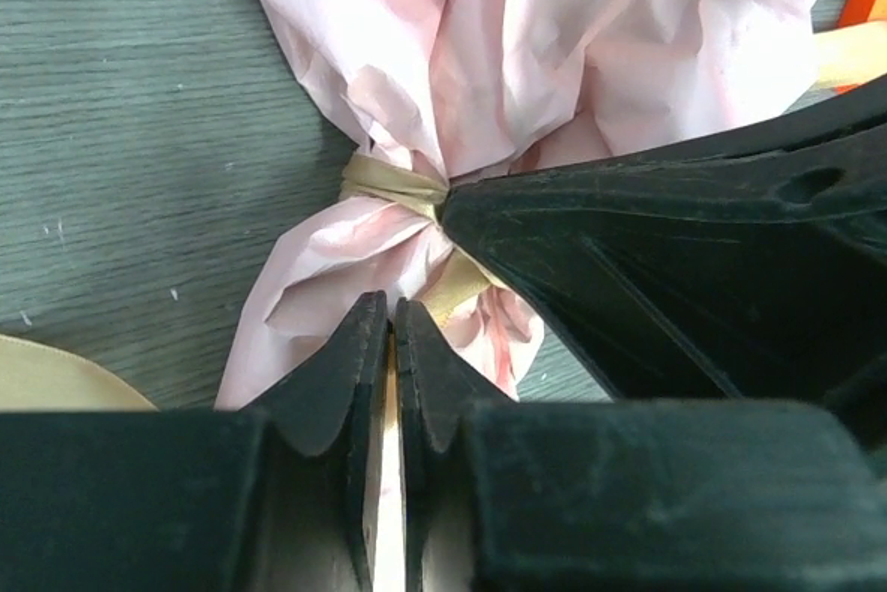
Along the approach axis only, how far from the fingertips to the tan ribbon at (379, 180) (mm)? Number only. 31
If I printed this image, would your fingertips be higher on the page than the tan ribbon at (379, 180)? no
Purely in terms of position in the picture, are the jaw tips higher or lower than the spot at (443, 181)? lower
